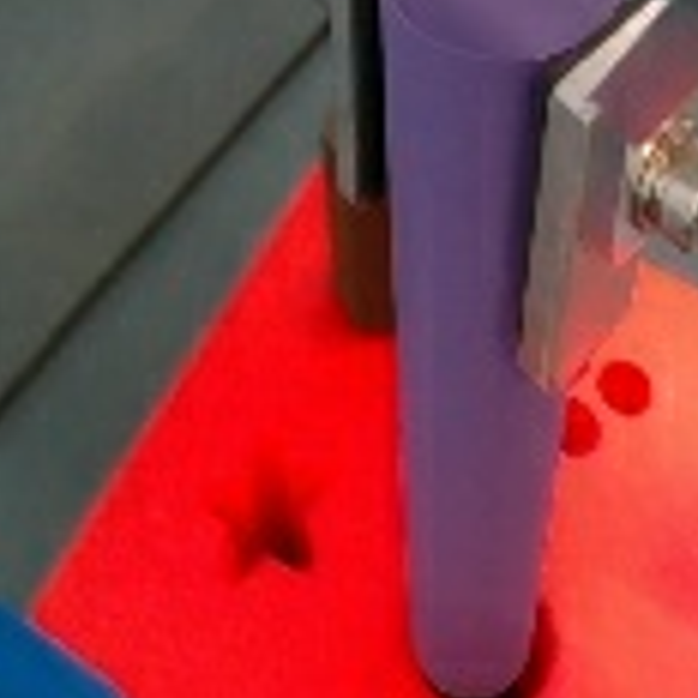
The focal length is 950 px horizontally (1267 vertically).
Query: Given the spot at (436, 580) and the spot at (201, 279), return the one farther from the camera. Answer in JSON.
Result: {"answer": "spot at (201, 279)"}
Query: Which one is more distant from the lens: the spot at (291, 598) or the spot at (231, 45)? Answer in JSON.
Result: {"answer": "spot at (231, 45)"}
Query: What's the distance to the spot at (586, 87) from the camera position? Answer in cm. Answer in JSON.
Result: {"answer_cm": 11.2}
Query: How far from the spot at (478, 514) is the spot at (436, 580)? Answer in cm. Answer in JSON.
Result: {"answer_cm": 2.6}
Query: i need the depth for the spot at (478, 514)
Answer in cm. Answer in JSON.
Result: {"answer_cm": 17.6}
